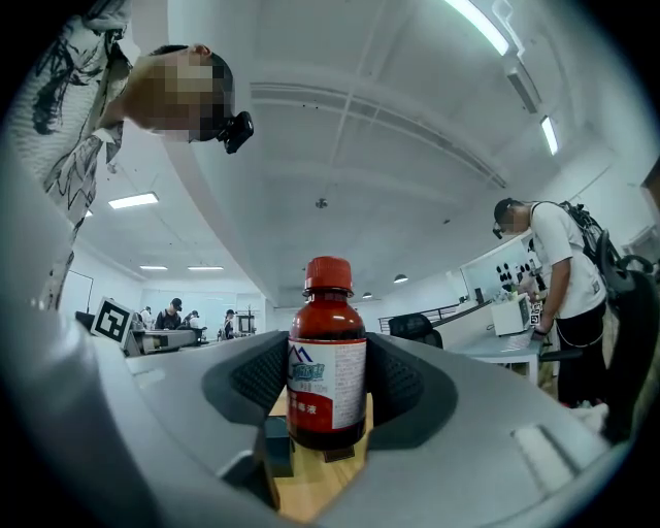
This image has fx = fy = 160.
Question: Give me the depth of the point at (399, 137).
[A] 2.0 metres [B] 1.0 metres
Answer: [A] 2.0 metres

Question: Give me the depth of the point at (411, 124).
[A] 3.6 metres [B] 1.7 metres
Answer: [B] 1.7 metres

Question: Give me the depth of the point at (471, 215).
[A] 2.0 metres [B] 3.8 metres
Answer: [B] 3.8 metres

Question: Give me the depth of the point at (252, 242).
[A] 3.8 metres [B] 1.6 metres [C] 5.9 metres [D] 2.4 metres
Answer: [D] 2.4 metres

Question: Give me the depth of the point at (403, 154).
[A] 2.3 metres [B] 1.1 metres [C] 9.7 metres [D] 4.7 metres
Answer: [A] 2.3 metres

